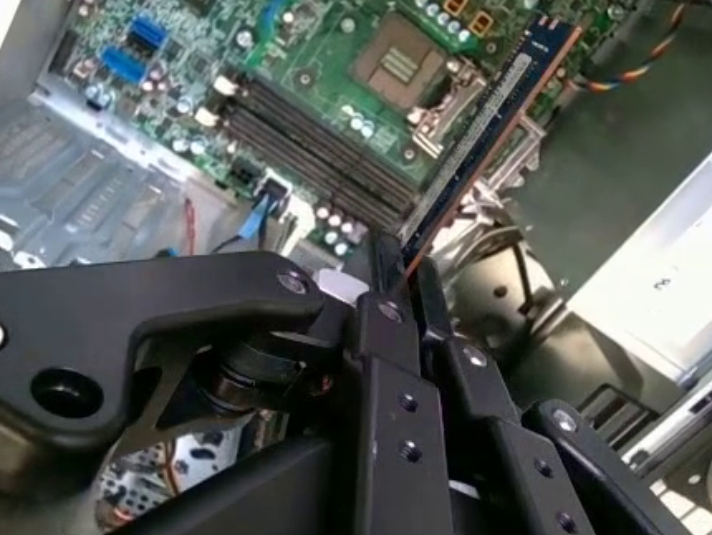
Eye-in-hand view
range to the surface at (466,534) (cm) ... 8.2
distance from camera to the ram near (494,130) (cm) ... 13.6
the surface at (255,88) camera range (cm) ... 37.1
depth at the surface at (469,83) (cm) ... 37.5
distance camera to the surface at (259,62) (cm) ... 37.0
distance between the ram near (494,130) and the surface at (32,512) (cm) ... 10.7
